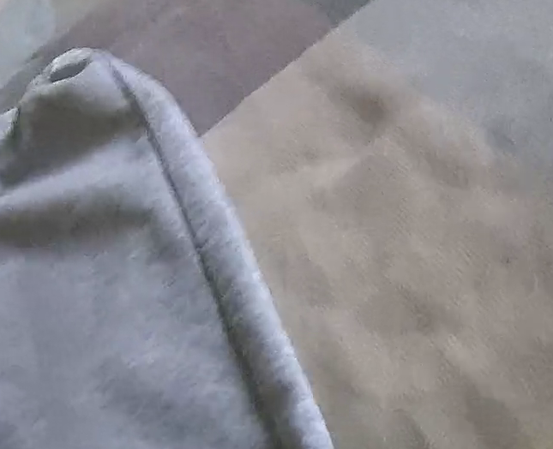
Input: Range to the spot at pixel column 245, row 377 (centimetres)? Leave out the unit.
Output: 18.0
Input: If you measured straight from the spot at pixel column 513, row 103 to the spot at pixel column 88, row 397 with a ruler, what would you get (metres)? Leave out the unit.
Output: 0.169
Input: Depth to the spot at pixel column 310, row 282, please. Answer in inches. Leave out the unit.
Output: 7.2
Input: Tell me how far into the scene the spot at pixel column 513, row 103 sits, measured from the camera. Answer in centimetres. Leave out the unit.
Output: 17.9
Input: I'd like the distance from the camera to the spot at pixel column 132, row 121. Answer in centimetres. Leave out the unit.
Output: 27.9
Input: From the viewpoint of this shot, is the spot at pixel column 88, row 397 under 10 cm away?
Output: No.
